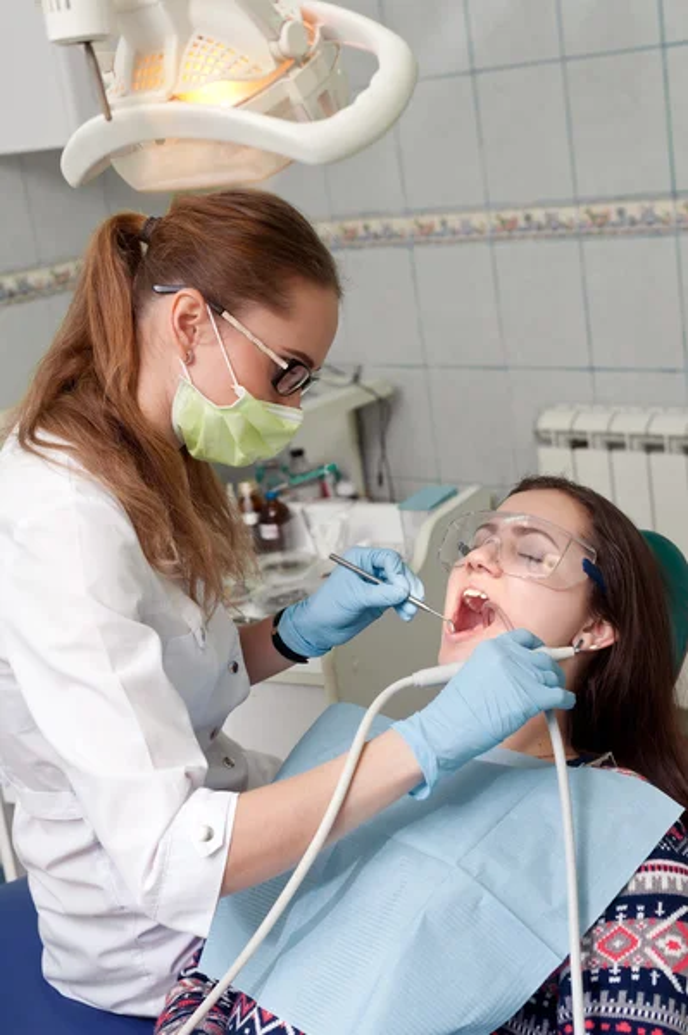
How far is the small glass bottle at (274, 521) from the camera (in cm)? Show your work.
Edge pixels: (274, 493), (265, 552)
True size ≈ 13.5 cm
Size in pixels = √((274 - 265)² + (552 - 493)²) = 60 px
Focal length ≈ 1230 px
Depth = focal length × true size / size in pixels = 1230 × 13.5 / 60 = 276.8 cm
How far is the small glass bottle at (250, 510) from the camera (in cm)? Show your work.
Edge pixels: (252, 480), (255, 548)
True size ≈ 15.2 cm
Size in pixels = √((255 - 252)² + (548 - 480)²) = 68 px
Depth = focal length × true size / size in pixels = 1230 × 15.2 / 68 = 274.9 cm
